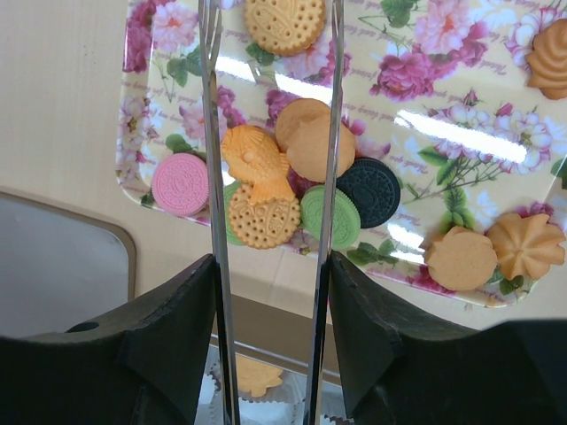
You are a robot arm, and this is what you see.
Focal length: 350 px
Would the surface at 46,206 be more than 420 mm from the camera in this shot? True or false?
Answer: False
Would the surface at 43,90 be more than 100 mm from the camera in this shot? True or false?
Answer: True
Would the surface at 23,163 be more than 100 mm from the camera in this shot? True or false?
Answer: True
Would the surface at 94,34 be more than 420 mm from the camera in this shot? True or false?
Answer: False
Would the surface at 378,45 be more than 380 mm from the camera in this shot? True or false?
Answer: False
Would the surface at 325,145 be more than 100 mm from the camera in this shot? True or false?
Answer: True
